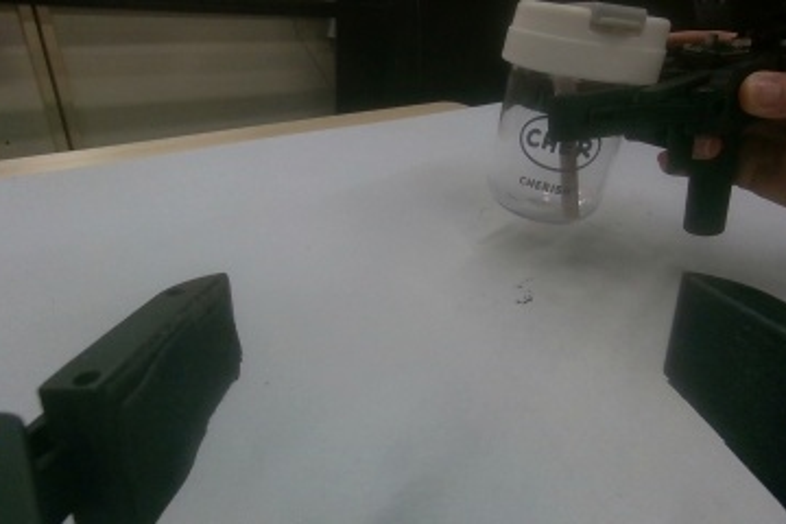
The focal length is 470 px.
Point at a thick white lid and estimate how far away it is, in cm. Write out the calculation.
Position in the image: (588, 40)
Endpoints: (510, 30), (664, 50)
Apparent size = sqrt((664 - 510)^2 + (50 - 30)^2) = 155 px
True size ≈ 7.6 cm
Depth = focal length * true size / apparent size = 470 * 7.6 / 155 = 23.0 cm
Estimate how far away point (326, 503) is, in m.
0.15
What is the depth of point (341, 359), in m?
0.21
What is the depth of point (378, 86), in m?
1.45
